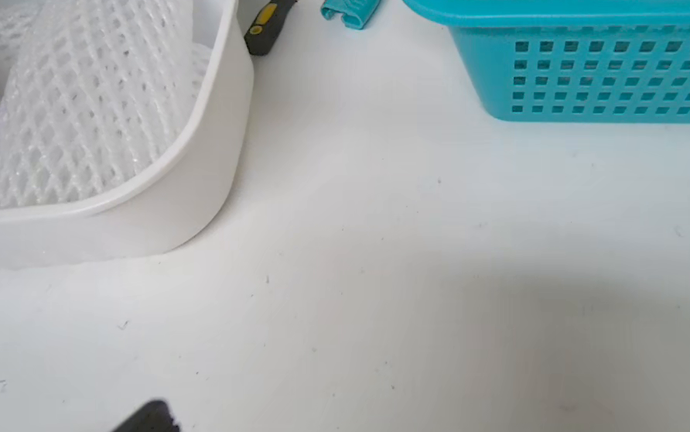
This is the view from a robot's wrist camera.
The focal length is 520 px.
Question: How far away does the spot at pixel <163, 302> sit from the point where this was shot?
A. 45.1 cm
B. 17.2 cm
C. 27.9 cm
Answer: C

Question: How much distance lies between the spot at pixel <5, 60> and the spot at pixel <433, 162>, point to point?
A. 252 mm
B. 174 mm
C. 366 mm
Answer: A

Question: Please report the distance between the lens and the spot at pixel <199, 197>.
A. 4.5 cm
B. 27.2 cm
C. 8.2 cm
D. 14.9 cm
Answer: B

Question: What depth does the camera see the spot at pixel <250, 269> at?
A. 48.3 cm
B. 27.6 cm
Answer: B

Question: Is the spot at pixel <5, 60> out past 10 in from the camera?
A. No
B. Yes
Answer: B

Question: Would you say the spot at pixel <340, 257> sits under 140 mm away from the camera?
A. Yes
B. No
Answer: B

